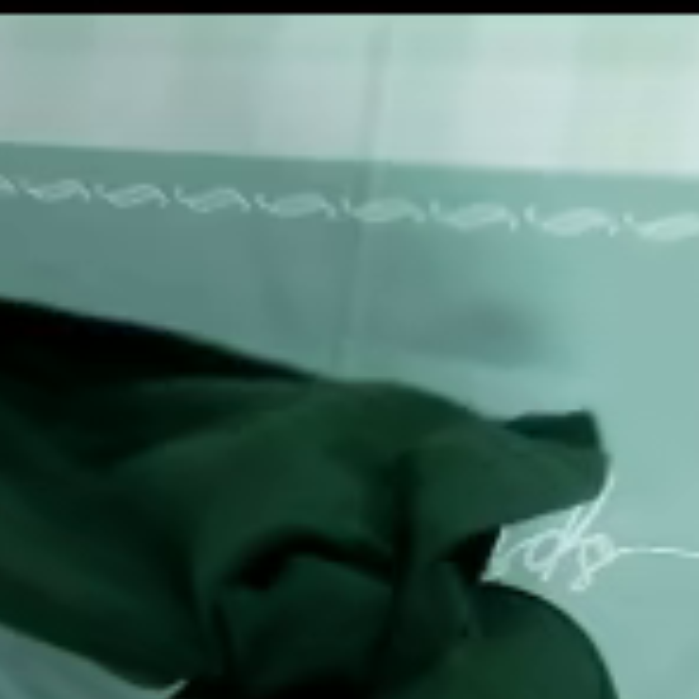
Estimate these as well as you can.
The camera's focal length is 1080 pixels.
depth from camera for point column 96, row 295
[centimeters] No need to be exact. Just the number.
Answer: 46
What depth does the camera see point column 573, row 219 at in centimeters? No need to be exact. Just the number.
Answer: 42
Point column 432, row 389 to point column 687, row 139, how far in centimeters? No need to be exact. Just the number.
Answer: 13
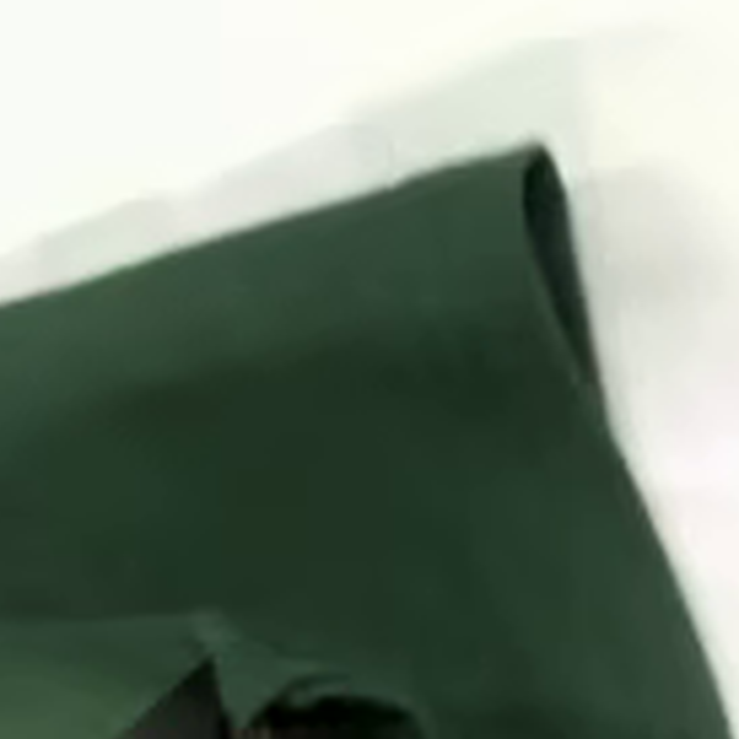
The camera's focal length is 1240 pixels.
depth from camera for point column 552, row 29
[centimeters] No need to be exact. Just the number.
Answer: 19
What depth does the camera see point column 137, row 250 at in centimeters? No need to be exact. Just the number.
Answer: 24
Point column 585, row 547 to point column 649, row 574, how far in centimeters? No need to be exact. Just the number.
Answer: 1
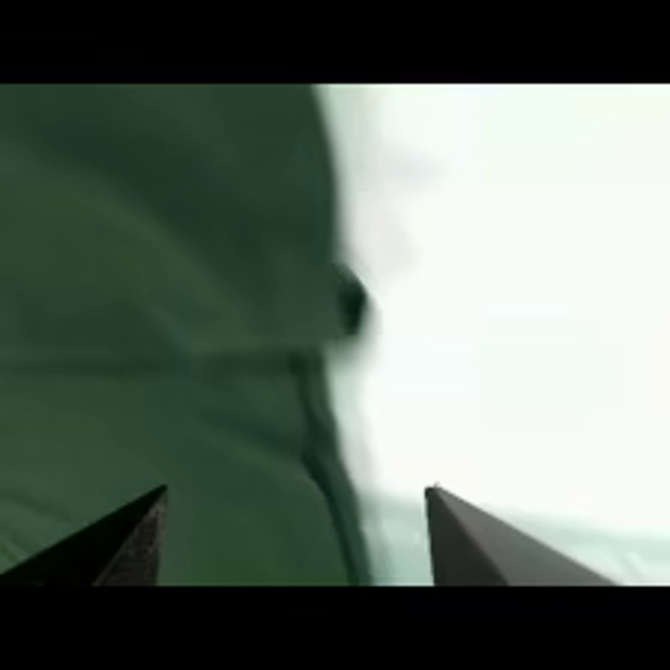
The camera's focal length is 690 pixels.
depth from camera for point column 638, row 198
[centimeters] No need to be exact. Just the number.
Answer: 18
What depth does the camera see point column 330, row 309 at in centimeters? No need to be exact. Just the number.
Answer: 24
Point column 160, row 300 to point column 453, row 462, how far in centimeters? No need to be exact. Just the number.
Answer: 13
